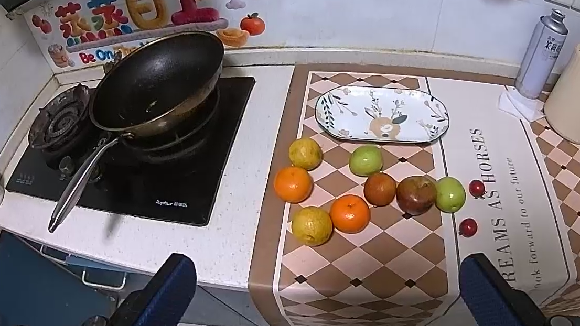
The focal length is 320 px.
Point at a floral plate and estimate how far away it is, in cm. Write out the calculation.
Pixel: (356, 114)
Edges: (316, 111), (448, 118)
Span in pixels = √((448 - 316)² + (118 - 111)²) = 132 px
Physical span ≈ 27.7 cm
Distance = focal length × physical span / span in pixels = 320 × 27.7 / 132 = 67.2 cm
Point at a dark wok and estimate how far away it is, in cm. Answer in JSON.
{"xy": [156, 88], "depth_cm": 65.6}
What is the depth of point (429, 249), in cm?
48.4
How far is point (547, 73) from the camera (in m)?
0.639
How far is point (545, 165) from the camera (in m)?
0.576
